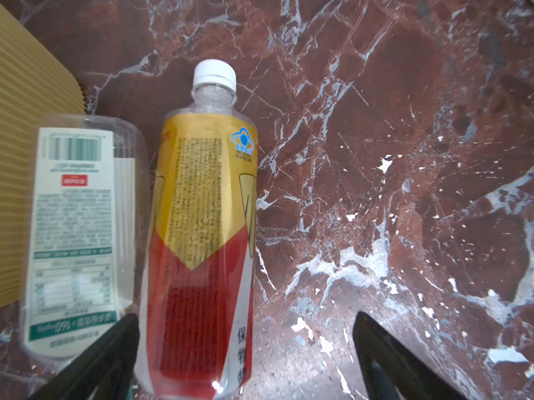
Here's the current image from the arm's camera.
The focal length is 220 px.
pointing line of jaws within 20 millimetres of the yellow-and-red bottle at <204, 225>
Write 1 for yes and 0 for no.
0
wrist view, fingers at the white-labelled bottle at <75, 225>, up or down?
up
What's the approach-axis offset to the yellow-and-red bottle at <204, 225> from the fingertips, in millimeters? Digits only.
38
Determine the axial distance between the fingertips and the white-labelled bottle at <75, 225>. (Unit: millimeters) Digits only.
45
